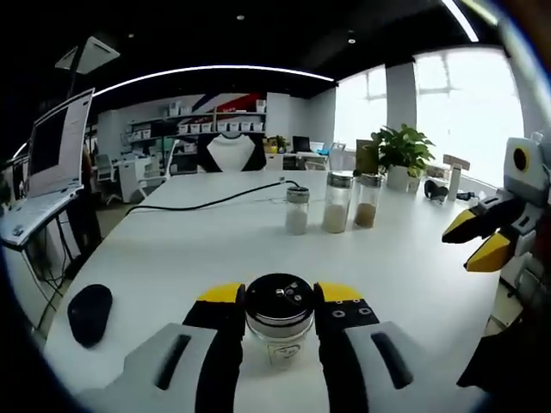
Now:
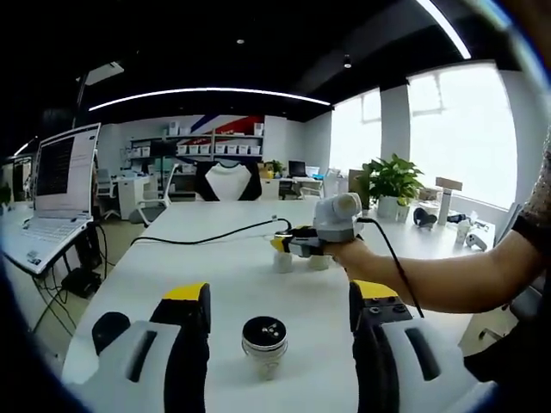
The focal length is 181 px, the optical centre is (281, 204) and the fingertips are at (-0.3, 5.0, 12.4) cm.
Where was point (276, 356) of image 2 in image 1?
[298, 335]
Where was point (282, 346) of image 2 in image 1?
[307, 318]
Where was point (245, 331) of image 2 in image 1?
[250, 296]
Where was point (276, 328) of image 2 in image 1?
[297, 289]
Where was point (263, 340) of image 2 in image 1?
[277, 308]
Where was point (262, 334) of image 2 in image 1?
[276, 298]
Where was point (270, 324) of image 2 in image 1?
[288, 284]
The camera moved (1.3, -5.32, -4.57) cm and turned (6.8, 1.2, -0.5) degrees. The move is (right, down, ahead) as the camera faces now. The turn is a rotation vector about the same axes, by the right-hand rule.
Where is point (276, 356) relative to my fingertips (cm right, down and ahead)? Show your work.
Match in image 1: (298, 335)
Lens distortion: too large to triangulate
Depth ~ 13.1 cm
Right of the camera ~ -0.4 cm
Down from the camera ~ 14.8 cm
From the fingertips = (right, down, depth) - fingertips = (-0.4, 14.8, 13.1) - (-0.3, 5.0, 12.4) = (-0.1, 9.8, 0.7) cm
Between the fingers? no
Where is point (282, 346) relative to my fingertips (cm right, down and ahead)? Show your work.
Match in image 1: (307, 318)
Lens distortion: too large to triangulate
Depth ~ 13.4 cm
Right of the camera ~ 0.1 cm
Down from the camera ~ 13.5 cm
From the fingertips = (right, down, depth) - fingertips = (0.1, 13.5, 13.4) - (-0.3, 5.0, 12.4) = (0.4, 8.5, 1.0) cm
Between the fingers? no
